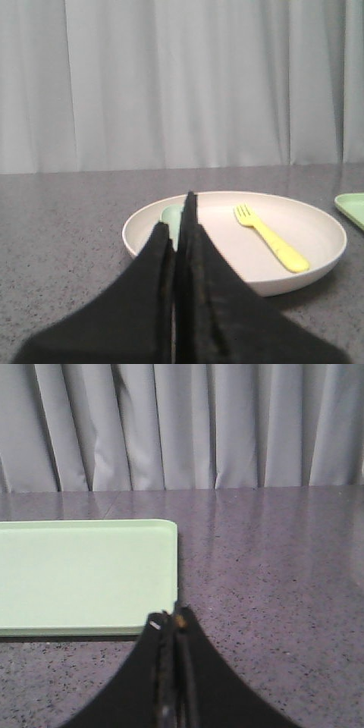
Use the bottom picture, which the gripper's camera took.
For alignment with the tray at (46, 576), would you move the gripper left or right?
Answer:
left
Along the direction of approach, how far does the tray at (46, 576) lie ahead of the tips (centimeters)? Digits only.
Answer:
25.7
